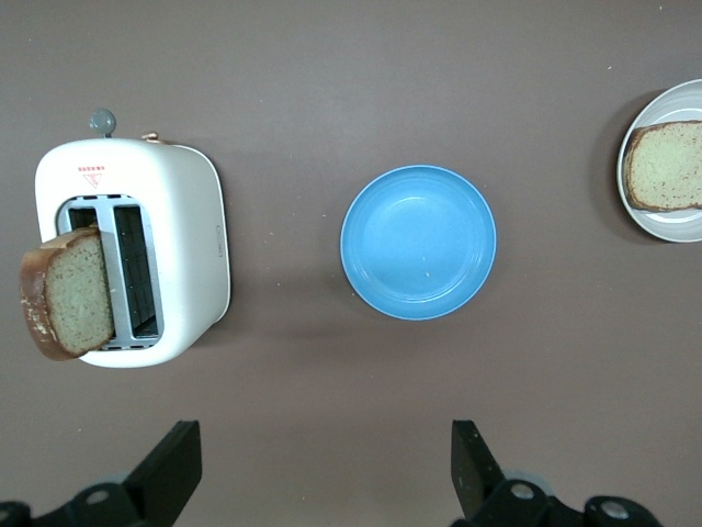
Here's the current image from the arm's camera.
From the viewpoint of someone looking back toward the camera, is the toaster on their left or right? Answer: right
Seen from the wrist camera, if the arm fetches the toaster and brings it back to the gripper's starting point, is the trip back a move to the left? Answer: no
